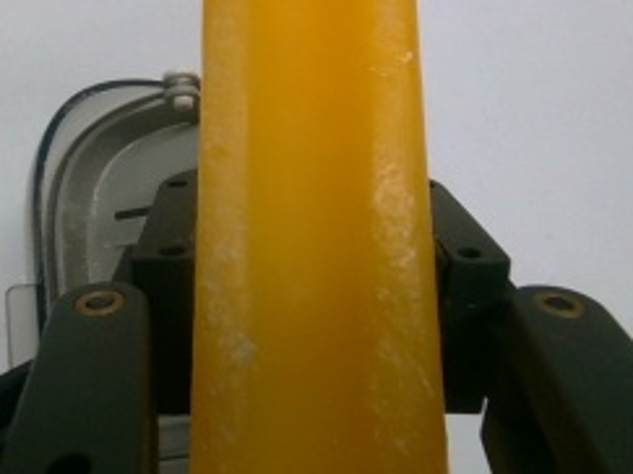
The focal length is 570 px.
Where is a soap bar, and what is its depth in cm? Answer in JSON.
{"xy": [319, 459], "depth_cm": 6.9}
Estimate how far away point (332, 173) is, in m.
0.076
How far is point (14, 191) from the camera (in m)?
0.180
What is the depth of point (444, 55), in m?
0.221
